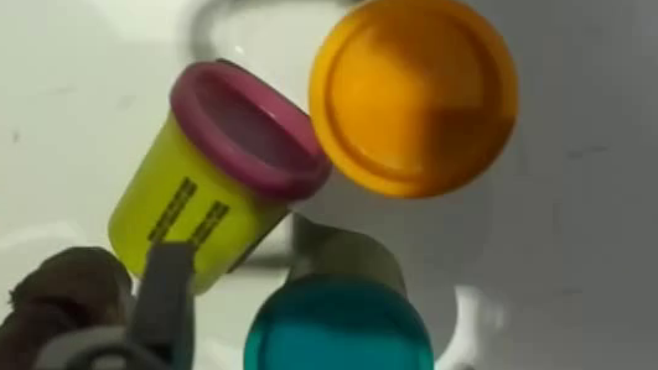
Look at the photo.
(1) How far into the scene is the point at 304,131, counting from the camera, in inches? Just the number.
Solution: 11
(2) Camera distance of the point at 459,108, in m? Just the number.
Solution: 0.23
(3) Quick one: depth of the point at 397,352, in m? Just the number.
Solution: 0.25
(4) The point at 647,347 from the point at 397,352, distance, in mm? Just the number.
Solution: 98
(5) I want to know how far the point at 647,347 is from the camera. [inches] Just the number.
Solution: 12
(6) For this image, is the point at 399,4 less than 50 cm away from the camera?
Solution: yep
